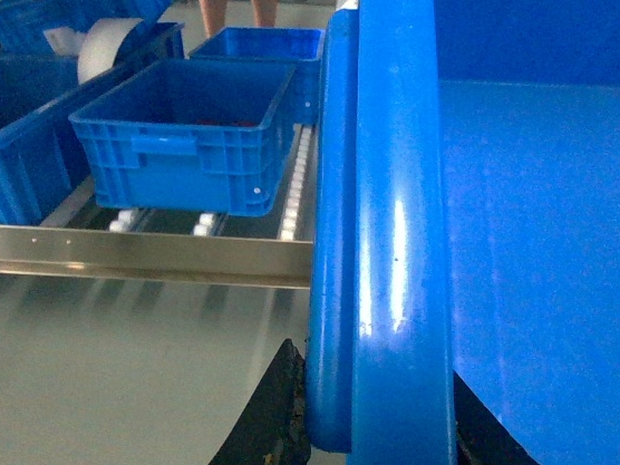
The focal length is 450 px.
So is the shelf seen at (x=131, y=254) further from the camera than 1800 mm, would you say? No
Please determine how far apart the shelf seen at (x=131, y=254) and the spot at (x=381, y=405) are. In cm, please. 74.9 cm
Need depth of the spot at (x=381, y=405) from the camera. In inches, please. 2.7 in
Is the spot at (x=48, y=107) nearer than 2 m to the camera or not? Yes
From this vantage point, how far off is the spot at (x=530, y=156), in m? 0.267 m
